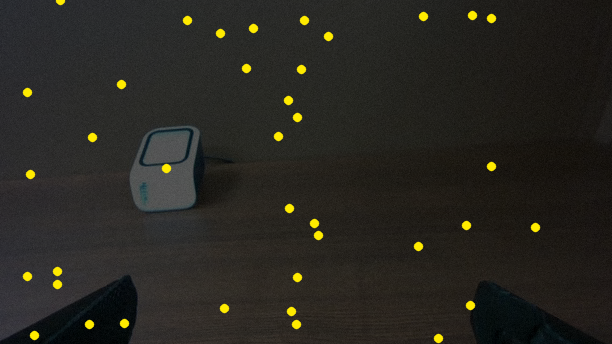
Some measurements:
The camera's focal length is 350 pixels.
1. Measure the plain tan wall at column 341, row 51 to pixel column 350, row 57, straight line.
1.7cm.
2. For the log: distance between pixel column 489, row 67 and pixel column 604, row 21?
19.0cm.
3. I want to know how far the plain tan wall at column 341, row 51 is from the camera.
57.6cm.
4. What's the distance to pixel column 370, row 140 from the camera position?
64.8cm.
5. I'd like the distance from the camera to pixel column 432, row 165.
59.4cm.
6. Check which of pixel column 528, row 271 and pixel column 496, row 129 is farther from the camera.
Pixel column 496, row 129.
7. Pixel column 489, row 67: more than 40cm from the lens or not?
Yes.
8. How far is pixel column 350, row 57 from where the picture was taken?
58.1cm.
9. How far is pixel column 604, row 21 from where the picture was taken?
57.2cm.
